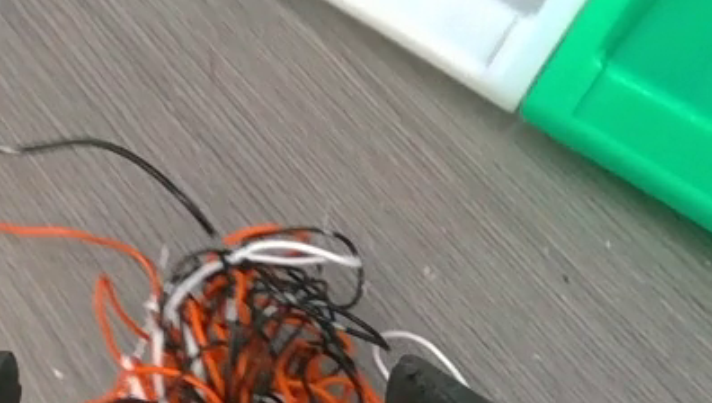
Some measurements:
Has the point at (x=637, y=378) got more than 5.4 in of space between it and the camera? Reply YES or NO.
Answer: YES
Depth check: which is nearer the camera, the point at (x=13, y=313) or the point at (x=44, y=72)?
Answer: the point at (x=13, y=313)
Estimate depth: the point at (x=576, y=222).
Answer: 11.6 in
Measure how far the point at (x=576, y=222) and the point at (x=428, y=51) are from each other.
Answer: 3.1 in
Estimate the camera's range to the point at (x=428, y=51).
Answer: 11.2 in
Let me know the depth of the point at (x=439, y=364).
Answer: 10.6 in
Work out how far the point at (x=17, y=328) is from the camera's viewpoint.
Answer: 10.4 in
Measure how far the point at (x=637, y=378) and the point at (x=439, y=364) are from each other.
Answer: 2.5 in
